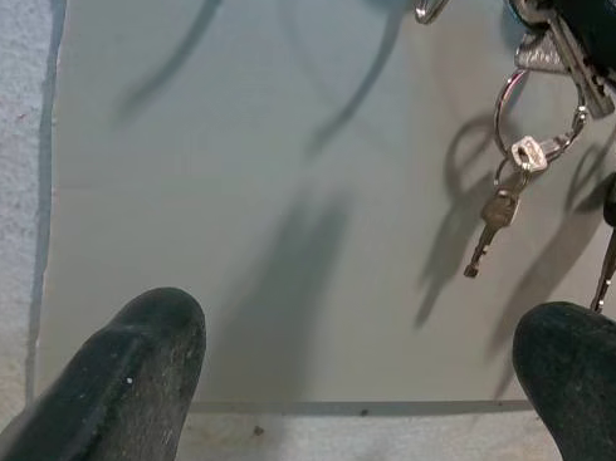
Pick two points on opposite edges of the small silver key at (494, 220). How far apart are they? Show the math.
Real size: about 4.3 cm
Opposite edges: (467, 276), (511, 188)
Size in the image = sqrt((511 - 467)^2 + (276 - 188)^2) = 98 px
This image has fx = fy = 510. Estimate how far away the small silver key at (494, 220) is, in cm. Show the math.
Depth = focal length * real size / size in the image = 510 * 4.3 / 98 = 22.4 cm
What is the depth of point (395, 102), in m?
0.200
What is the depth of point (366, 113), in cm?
19.8
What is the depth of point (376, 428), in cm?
27.1
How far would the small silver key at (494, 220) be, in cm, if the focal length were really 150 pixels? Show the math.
Depth = focal length * real size / size in the image = 150 * 4.3 / 98 = 6.6 cm
